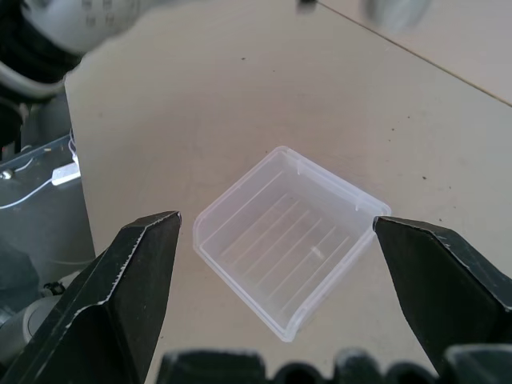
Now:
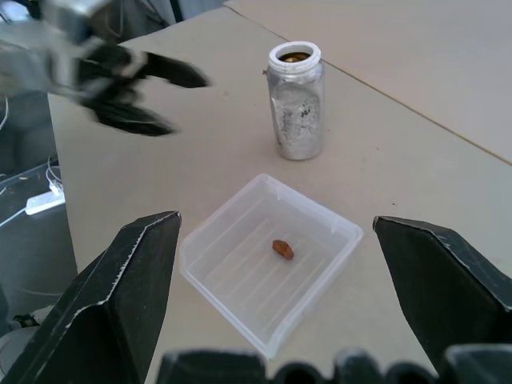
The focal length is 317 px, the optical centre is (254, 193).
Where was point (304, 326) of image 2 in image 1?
[324, 309]
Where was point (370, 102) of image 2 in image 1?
[402, 65]
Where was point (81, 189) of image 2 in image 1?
[94, 161]
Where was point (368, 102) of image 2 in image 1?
[400, 64]
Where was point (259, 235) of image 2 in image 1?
[278, 211]
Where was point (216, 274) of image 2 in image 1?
[232, 251]
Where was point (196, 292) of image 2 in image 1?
[211, 269]
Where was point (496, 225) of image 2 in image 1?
out of view
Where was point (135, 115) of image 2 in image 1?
moved
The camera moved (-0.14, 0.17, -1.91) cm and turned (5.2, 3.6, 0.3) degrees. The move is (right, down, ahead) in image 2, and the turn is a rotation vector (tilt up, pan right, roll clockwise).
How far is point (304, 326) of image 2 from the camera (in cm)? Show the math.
Match in image 1: (324, 309)
Lens distortion: small
Without the rotation = (324, 309) rotated by (-5.2, -3.6, -0.3) degrees = (306, 341)
Parallax in y = 341 - 326 = 15 px
Pixels from centre = 341 - 193 = 148 px
Depth = (focal length × move down - pixels from centre × move ahead) / parallax = (317 × 0.17 - 148 × (-1.91)) / 15 = (53.89 - (-282.68)) / 15 = 336.57 / 15 = 22.4 cm
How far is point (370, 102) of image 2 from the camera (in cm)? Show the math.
Match in image 1: (402, 65)
Lens distortion: small
Without the rotation = (402, 65) rotated by (-5.2, -3.6, -0.3) degrees = (374, 100)
Parallax in x = 374 - 370 = 4 px, too small to triangulate
Depth by eye ≈ 38.6 cm
